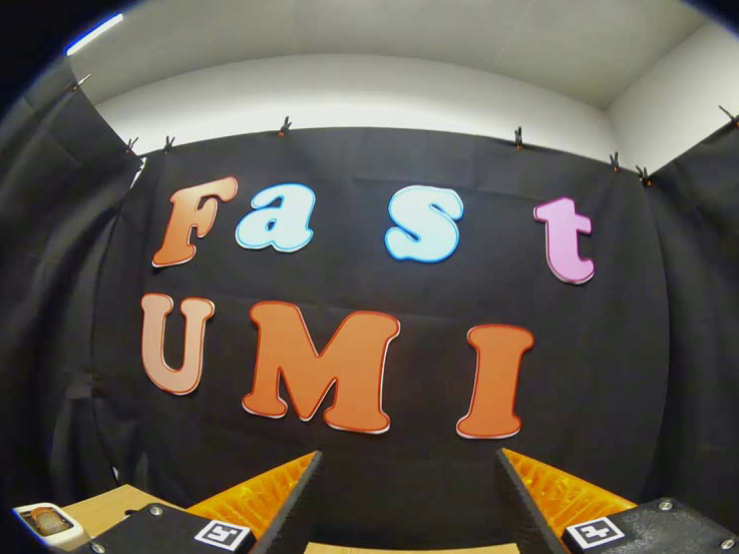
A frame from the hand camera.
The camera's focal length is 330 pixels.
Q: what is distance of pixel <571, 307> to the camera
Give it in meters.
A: 0.76 m
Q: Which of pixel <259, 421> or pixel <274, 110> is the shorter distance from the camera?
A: pixel <259, 421>
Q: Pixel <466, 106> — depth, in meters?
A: 1.91 m
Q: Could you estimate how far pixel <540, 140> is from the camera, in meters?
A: 1.79 m
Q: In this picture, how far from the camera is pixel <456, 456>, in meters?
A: 0.62 m
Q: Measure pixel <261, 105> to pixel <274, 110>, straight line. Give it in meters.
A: 0.17 m
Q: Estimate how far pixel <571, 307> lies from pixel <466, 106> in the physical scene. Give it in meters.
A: 1.86 m
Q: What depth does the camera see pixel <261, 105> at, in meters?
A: 1.93 m
